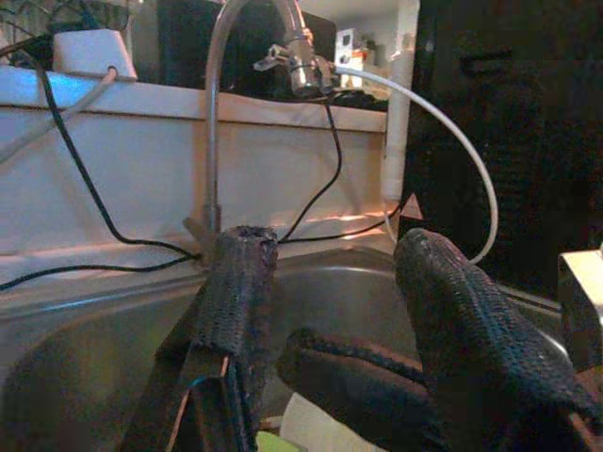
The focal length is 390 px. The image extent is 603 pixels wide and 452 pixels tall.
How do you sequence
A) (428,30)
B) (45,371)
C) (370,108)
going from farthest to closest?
(370,108) → (428,30) → (45,371)

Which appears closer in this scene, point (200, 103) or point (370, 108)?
point (200, 103)

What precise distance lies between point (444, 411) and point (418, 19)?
0.602m

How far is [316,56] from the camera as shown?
0.363 meters

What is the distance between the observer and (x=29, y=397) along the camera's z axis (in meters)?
0.310

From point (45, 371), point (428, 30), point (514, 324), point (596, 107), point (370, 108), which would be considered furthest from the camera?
point (370, 108)

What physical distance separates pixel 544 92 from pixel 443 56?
14.8cm

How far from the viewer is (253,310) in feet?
0.233

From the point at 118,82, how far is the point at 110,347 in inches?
11.71

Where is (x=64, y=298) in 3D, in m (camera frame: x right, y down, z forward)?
(-0.260, 0.071, 0.406)

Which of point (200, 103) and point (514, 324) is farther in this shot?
point (200, 103)

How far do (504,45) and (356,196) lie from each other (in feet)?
1.169

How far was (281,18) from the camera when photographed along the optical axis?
36.2cm

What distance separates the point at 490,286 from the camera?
7.1 centimetres

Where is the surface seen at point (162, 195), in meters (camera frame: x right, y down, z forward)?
(-0.190, -0.050, 0.505)

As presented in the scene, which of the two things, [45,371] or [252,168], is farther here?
[252,168]

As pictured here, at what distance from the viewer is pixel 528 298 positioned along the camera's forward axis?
19.61 inches

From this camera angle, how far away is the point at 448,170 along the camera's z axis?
0.562m

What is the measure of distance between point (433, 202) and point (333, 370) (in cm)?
51.1

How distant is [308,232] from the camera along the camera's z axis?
2.246 ft

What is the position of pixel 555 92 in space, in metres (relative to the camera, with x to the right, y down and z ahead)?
(0.296, -0.166, 0.439)

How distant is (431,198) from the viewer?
59.0cm

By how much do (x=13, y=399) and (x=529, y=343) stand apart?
0.360m
